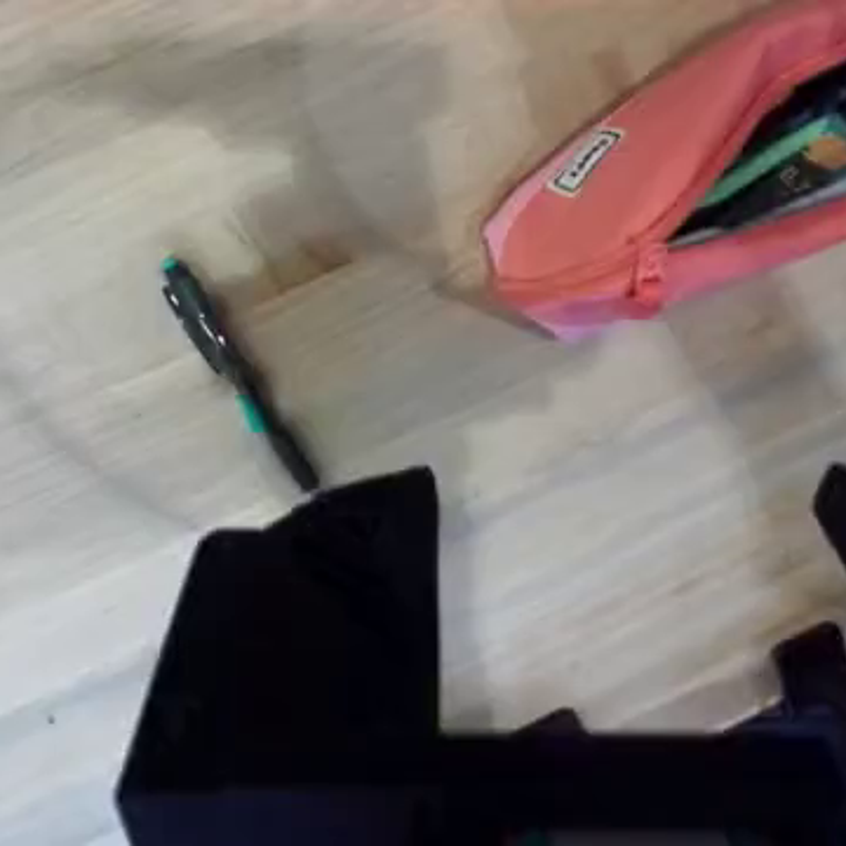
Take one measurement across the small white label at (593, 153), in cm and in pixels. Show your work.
Actual span ≈ 3.6 cm
Endpoints: (560, 192), (614, 130)
Span in the image = √((614 - 560)² + (192 - 130)²) = 82 px
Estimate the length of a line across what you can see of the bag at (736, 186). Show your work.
Actual span ≈ 9.7 cm
Endpoints: (668, 72), (782, 263)
Span in the image = √((782 - 668)² + (263 - 72)²) = 222 px
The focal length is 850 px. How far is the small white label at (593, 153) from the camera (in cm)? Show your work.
Depth = focal length × actual span / span in the image = 850 × 3.6 / 82 = 37.3 cm
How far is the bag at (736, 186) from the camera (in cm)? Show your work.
Depth = focal length × actual span / span in the image = 850 × 9.7 / 222 = 37.1 cm
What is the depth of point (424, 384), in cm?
44.1
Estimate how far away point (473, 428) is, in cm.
45.3
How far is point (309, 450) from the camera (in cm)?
43.7
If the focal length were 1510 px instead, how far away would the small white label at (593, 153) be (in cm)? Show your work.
Depth = focal length × actual span / span in the image = 1510 × 3.6 / 82 = 66.3 cm
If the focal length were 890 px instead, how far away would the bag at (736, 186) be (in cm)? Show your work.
Depth = focal length × actual span / span in the image = 890 × 9.7 / 222 = 38.9 cm
